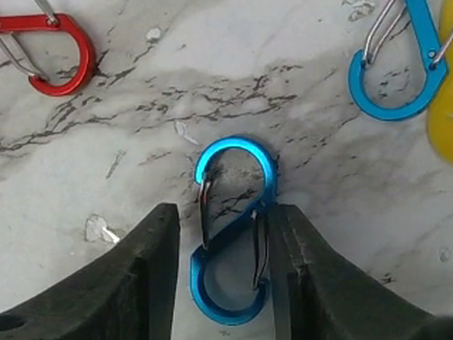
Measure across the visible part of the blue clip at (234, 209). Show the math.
Real span ≈ 5.2 cm
Opposite edges: (228, 325), (238, 137)
Span in the image = √((238 - 228)² + (325 - 137)²) = 188 px
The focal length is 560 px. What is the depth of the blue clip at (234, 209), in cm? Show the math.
Distance from the camera = focal length × real span / span in the image = 560 × 5.2 / 188 = 15.5 cm
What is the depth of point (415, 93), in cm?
14.2
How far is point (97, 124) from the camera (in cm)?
16.5
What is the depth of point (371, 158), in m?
0.146
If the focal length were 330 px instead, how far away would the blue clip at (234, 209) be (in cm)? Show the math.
Distance from the camera = focal length × real span / span in the image = 330 × 5.2 / 188 = 9.1 cm
